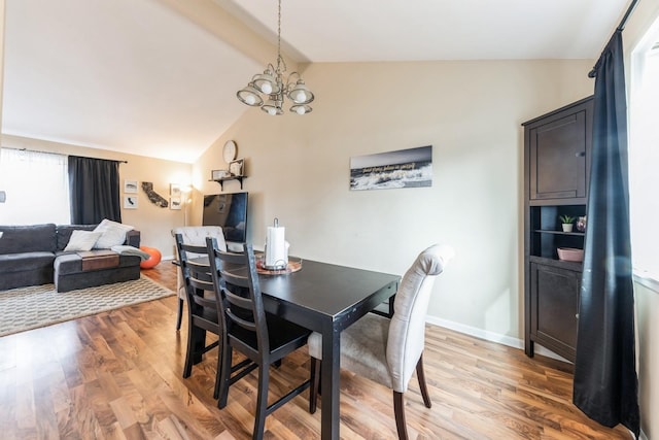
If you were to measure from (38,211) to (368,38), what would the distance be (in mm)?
5788

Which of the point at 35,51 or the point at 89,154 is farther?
the point at 89,154

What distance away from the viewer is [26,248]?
379 cm

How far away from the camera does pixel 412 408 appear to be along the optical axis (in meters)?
1.53

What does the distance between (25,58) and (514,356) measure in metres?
5.71

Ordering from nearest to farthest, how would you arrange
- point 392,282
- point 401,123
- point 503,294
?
point 392,282 → point 503,294 → point 401,123

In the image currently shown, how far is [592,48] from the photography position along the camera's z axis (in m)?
1.81

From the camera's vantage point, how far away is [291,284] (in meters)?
1.51

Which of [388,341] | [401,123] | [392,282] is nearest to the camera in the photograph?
[388,341]

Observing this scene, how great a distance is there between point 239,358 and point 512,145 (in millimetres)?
2875

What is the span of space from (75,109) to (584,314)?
6003 mm

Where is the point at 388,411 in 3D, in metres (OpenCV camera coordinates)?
(0.35, 1.13, 1.51)

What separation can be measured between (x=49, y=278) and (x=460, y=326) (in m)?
5.46

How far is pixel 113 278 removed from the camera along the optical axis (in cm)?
378

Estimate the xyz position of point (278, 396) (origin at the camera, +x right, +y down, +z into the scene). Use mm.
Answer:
(-327, 1130, 1641)

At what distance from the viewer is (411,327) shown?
1.22m

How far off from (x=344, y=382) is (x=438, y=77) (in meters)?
2.79

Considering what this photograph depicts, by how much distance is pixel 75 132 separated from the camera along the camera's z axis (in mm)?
4219

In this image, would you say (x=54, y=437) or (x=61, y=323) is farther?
(x=61, y=323)

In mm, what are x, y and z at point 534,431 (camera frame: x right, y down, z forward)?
(1105, 1135, 1375)

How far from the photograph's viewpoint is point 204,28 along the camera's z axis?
9.02ft

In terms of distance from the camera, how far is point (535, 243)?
2.04 meters

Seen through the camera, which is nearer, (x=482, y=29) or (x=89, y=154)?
(x=482, y=29)
